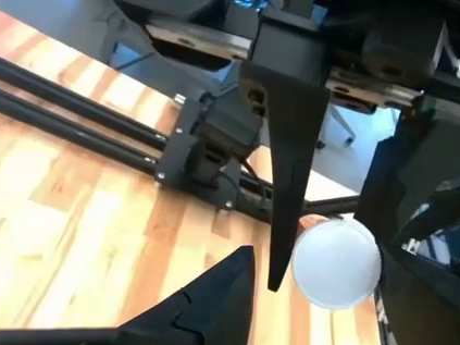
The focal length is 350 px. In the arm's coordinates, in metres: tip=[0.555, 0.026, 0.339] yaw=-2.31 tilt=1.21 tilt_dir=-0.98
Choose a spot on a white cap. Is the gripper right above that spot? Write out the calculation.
White cap: at (336, 260)
Going straight down, the gripper lands at: (315, 260)
Gap right in the picture ≈ 0.005 m
Gap up in the picture ≈ -0.001 m
Picture right, in the arm's axes = (cos(yaw), sin(yaw)) = (cos(-2.31), sin(-2.31)) = (-0.674, -0.739)
Picture up, in the arm's axes = (-sin(yaw), cos(yaw)) = (0.739, -0.674)
Move = gap right · picture right + gap up · picture up = 0.005 · (-0.674, -0.739) + (-0.001) · (0.739, -0.674) = (-0.004, -0.003) m
New position = tip + move = (0.555, 0.026) + (-0.004, -0.003) = (0.551, 0.023) m
Distance to move = √((-0.004)² + (-0.003)²) = 0.005 m
Lined up (within 0.02 m)? 0.005 < 0.02, so yes
